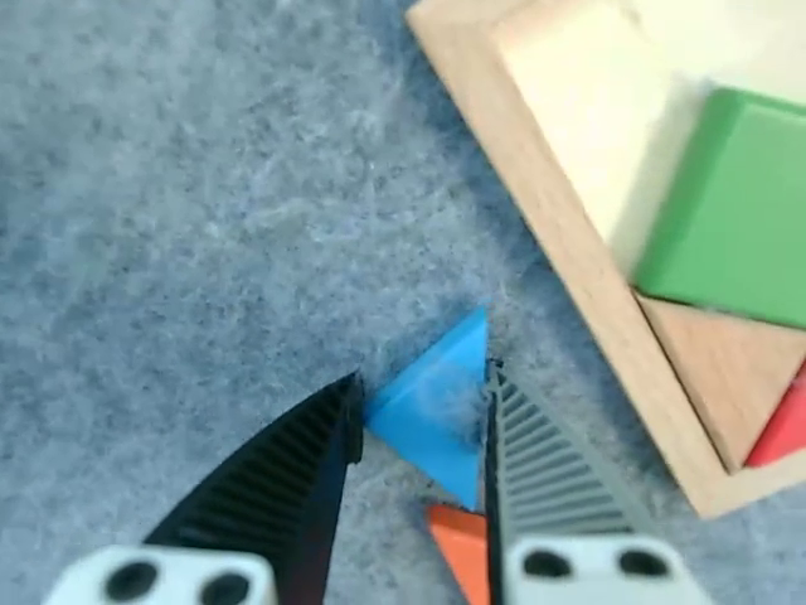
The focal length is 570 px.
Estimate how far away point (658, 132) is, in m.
0.097
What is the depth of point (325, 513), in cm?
9.9
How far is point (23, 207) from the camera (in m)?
0.106
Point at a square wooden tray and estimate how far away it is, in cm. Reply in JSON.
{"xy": [476, 44], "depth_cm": 8.6}
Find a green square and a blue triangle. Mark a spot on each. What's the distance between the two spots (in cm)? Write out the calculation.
Green square: at (726, 248), depth ≈ 9.7 cm
Blue triangle: at (416, 415), depth ≈ 11.6 cm
Gap across the image ≈ 6.1 cm
Depth gap = 11.6 − 9.7 = 1.9 cm
Straight-line distance = √(gap across the image² + depth gap²) = √(6.1² + 1.9²) = 6.4 cm
